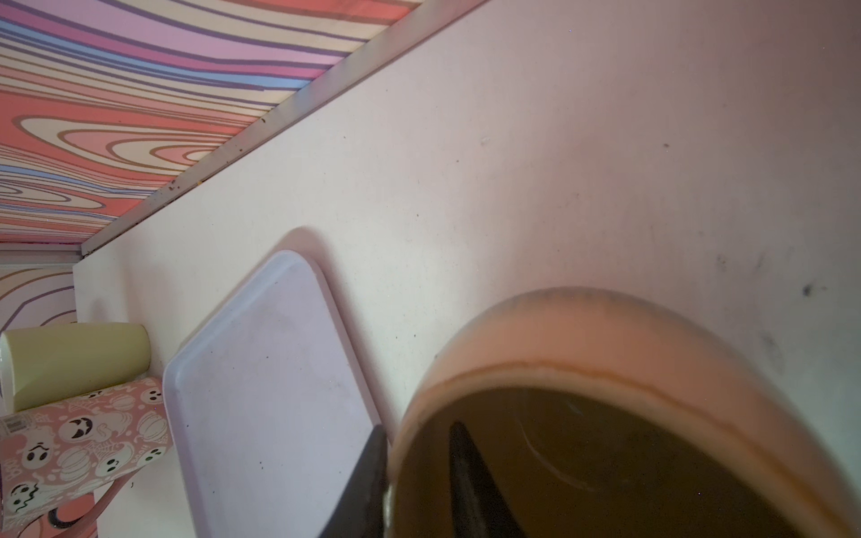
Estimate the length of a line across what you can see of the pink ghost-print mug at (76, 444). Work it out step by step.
Real size ≈ 8.4 cm
Edge pixels: (64, 400), (90, 491)
Size in the image = √((90 - 64)² + (491 - 400)²) = 95 px
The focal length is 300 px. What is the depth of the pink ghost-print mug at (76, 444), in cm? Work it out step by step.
Distance from the camera = focal length × real size / size in the image = 300 × 8.4 / 95 = 26.5 cm
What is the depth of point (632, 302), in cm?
12.1
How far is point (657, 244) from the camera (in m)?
0.116
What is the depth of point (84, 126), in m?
0.257
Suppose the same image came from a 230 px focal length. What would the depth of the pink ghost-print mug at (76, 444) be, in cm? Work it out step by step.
Distance from the camera = focal length × real size / size in the image = 230 × 8.4 / 95 = 20.3 cm
